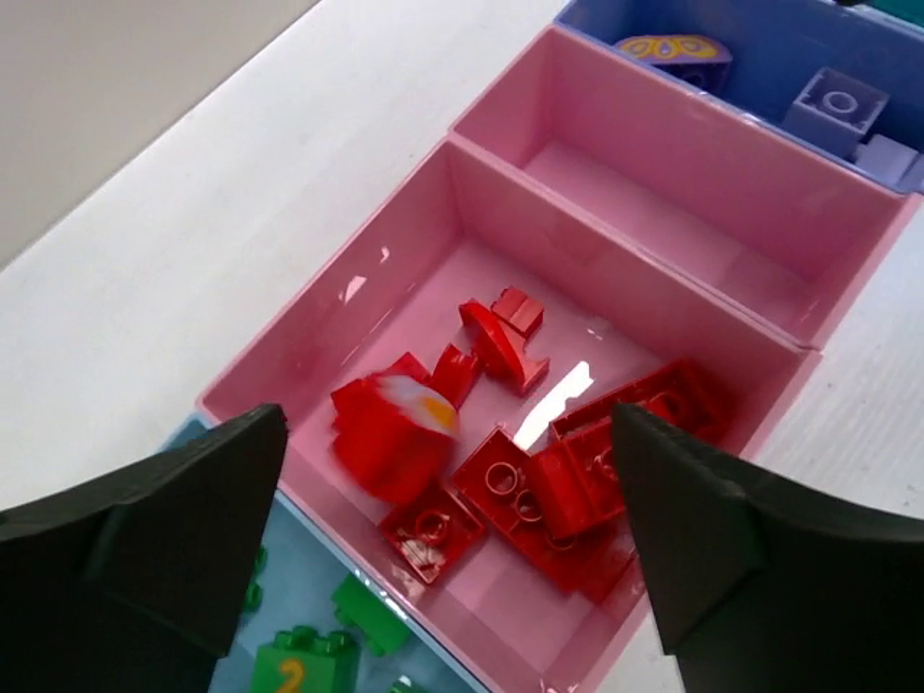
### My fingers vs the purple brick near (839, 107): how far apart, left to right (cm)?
18 to the right

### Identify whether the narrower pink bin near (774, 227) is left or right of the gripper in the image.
right

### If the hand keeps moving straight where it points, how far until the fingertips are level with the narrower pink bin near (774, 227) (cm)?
12

